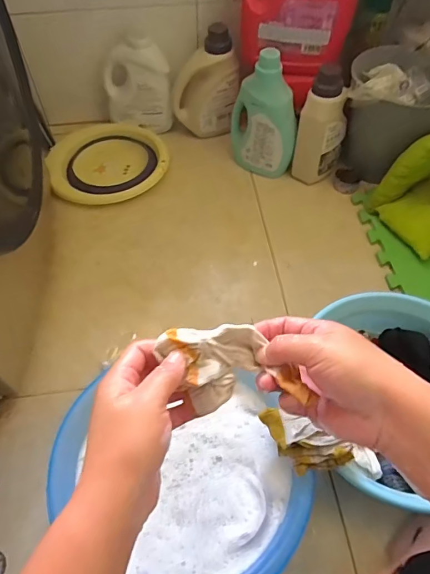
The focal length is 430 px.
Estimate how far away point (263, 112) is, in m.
0.990
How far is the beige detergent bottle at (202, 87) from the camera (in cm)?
113.8
